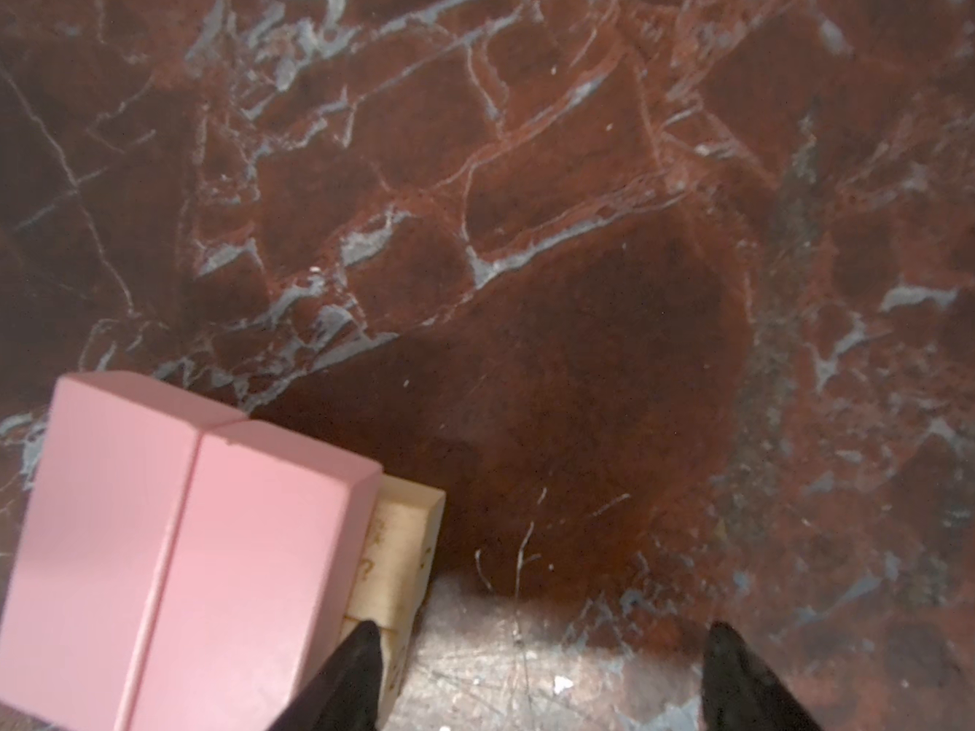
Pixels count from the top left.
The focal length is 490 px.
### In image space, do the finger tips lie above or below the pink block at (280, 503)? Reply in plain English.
The finger tips appear below the pink block at (280, 503) in the 2D image.

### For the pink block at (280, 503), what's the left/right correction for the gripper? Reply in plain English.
Something like 45 millimeters left.

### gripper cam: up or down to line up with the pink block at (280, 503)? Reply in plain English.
Up from the camera's view.

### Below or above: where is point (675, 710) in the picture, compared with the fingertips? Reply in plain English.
In the picture, point (675, 710) is below the fingertips.

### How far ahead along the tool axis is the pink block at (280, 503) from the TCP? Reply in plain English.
Around 8 millimeters to go.

